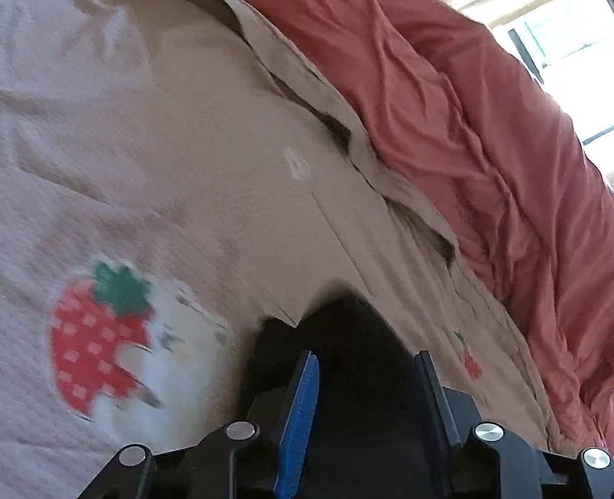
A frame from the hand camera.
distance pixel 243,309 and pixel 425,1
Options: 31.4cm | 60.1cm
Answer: 60.1cm
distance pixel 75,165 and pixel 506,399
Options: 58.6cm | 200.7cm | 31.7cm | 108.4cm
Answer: 58.6cm
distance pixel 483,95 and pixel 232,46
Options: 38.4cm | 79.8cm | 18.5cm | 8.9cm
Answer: 38.4cm
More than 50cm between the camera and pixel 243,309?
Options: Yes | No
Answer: No
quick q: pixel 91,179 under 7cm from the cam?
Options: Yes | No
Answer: No
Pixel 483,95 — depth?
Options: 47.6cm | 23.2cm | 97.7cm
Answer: 47.6cm
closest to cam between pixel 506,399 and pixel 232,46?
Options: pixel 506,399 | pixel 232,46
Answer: pixel 232,46
